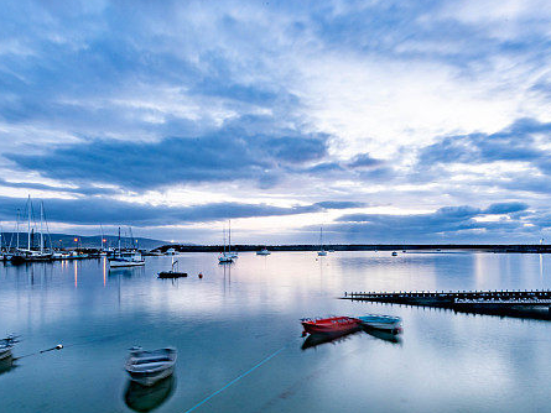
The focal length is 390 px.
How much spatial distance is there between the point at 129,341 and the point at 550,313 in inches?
1355

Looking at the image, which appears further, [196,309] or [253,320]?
[196,309]

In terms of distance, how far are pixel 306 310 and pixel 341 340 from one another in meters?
13.8

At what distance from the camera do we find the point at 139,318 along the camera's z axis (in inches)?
1484

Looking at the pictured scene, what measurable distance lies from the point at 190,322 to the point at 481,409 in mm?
26934

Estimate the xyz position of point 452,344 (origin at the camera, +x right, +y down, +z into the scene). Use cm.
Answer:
(1188, 942, 2321)

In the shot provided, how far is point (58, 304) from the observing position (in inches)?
1857

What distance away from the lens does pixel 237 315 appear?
37.8 m

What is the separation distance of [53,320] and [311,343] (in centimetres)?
2433

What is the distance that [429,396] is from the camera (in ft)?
48.8

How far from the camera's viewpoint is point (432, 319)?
31.1 m

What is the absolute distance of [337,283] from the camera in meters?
66.6

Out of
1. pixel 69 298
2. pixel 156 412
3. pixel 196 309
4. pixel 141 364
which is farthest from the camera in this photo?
pixel 69 298

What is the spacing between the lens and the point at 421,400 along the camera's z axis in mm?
14546

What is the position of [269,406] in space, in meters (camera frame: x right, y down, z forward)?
(-0.16, 8.27, 15.24)

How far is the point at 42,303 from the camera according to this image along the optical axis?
4823 cm

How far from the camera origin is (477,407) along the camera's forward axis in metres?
13.5

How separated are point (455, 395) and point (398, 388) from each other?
2.51 meters

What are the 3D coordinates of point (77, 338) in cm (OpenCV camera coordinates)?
(-1346, 970, 2962)

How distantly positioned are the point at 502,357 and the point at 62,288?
6132 cm

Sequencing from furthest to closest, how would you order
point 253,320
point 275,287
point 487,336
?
1. point 275,287
2. point 253,320
3. point 487,336

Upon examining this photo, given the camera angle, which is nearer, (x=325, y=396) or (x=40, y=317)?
(x=325, y=396)

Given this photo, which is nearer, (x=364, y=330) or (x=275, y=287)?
(x=364, y=330)
